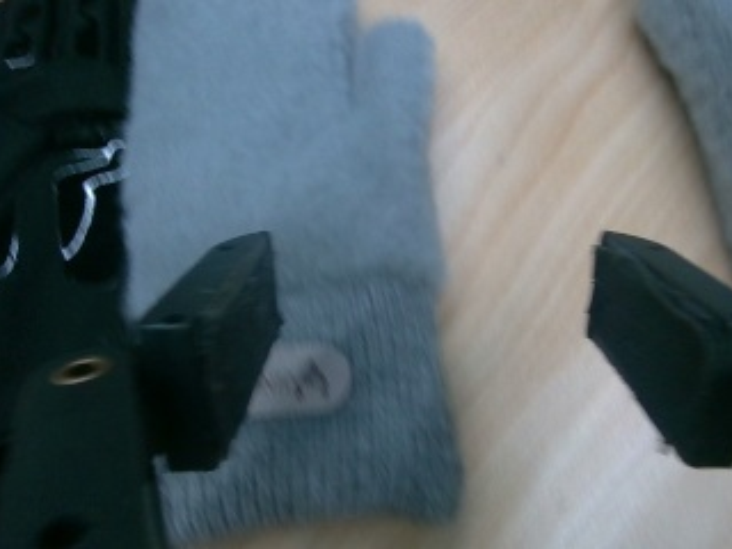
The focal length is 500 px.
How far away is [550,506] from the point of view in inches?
5.26

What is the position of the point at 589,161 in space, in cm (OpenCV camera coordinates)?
(8.3, -4.2, 17.8)

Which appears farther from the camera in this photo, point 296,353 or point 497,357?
point 497,357

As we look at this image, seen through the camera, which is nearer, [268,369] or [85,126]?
[268,369]

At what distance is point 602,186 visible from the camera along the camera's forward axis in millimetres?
173

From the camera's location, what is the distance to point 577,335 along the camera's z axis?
15.2 cm

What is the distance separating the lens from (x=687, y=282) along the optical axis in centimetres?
7.5

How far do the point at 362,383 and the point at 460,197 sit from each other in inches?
3.27

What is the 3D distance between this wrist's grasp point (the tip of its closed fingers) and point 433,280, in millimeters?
37

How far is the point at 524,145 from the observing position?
0.598ft

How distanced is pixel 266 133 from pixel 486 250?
0.083 meters

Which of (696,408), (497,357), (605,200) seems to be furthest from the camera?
(605,200)

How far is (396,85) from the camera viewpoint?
6.75 inches

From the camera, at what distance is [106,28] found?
0.201m

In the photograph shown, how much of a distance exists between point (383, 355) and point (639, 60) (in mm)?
170

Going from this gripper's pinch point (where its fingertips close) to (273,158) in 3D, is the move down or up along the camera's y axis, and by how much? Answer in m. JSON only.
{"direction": "up", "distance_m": 0.032}

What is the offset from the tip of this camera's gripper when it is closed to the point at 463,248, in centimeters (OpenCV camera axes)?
(2.0, -0.4, 5.9)

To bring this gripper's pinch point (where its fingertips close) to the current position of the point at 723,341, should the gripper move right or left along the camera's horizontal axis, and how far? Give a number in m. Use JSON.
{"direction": "right", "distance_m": 0.036}

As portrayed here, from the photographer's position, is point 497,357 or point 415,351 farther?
point 497,357

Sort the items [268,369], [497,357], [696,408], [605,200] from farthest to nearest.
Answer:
[605,200], [497,357], [268,369], [696,408]

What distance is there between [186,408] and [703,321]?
0.075 metres

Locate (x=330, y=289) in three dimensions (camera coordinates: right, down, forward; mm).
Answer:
(-9, 4, 134)

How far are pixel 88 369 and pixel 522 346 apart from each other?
0.390 ft

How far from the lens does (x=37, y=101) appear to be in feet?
0.611

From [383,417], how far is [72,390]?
70 millimetres

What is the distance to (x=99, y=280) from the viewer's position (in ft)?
0.520

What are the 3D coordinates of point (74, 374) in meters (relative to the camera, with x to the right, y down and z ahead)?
(-0.040, 0.014, 0.071)
